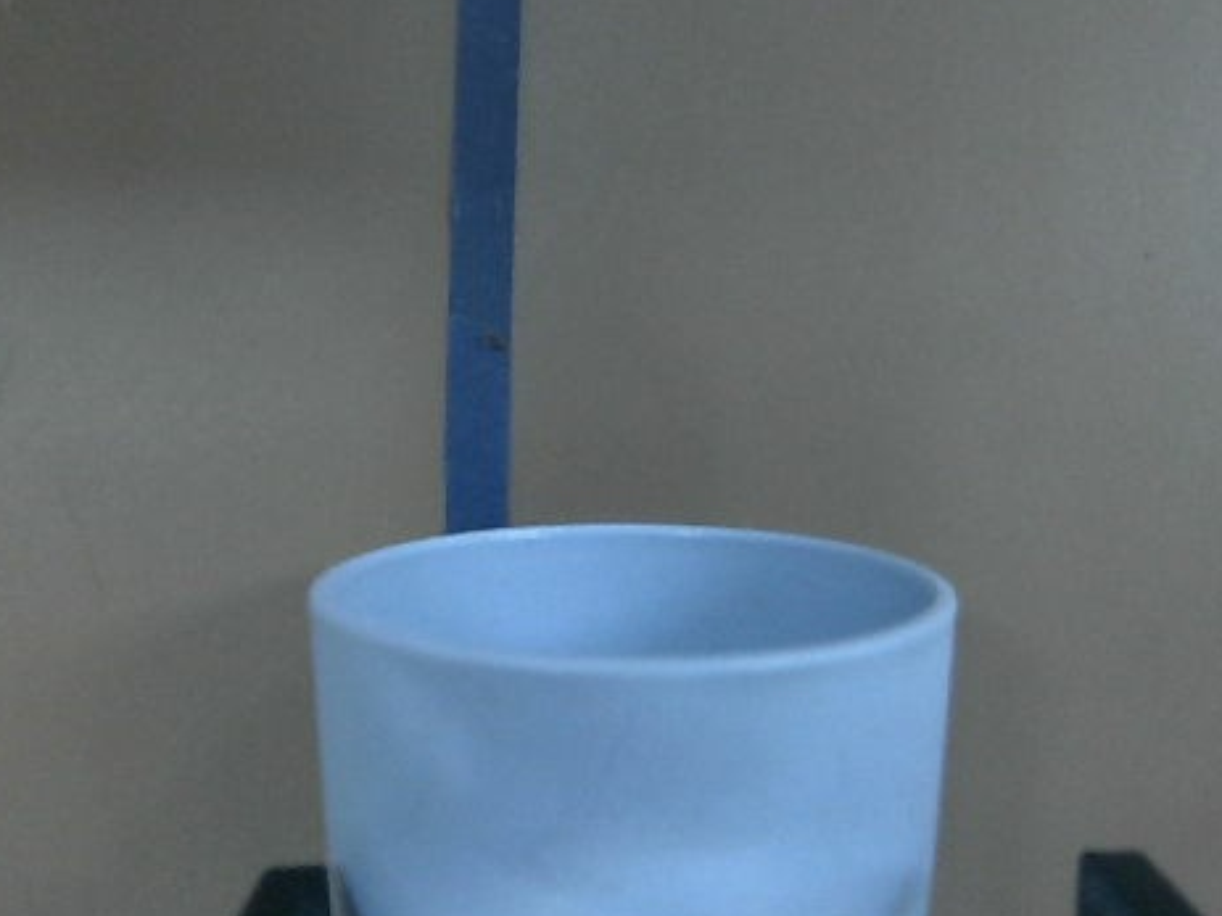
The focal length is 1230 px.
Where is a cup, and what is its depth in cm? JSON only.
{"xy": [637, 758], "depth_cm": 14.0}
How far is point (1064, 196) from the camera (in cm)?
19.9
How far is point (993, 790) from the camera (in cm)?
20.1
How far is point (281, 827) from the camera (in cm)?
19.5
